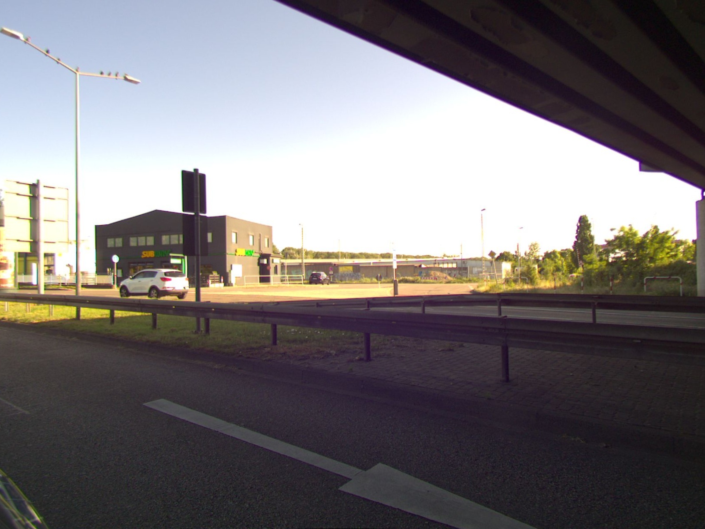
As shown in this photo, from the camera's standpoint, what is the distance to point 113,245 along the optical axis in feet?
166

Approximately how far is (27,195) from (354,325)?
20.1 meters

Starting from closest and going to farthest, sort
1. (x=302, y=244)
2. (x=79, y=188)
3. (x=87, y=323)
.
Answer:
(x=87, y=323) < (x=79, y=188) < (x=302, y=244)

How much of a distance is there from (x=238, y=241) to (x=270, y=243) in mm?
7471

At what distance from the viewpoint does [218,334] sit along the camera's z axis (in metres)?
9.37

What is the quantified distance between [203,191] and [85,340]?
4161 millimetres

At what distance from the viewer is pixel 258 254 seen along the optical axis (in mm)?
52951

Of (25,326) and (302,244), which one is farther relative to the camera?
(302,244)

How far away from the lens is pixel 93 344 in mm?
9177

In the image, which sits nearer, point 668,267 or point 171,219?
point 668,267

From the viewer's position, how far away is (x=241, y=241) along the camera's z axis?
49.3 metres

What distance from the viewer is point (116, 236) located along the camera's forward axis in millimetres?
50714

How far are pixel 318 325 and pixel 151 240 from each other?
48.4m

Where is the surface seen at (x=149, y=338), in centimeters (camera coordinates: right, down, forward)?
(-404, 144, 871)

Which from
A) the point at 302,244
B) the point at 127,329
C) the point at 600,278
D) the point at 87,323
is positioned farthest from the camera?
the point at 302,244

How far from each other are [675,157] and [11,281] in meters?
32.6

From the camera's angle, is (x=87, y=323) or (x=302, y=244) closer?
(x=87, y=323)

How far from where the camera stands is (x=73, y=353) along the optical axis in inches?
331

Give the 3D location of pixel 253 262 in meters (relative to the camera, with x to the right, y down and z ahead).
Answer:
(-11.74, -0.18, 51.59)

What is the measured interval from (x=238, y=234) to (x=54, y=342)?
4005 centimetres

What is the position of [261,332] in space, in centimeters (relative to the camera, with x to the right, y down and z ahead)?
(-198, 142, 945)

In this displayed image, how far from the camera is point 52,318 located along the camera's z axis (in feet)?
41.5

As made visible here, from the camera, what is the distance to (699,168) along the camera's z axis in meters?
18.0
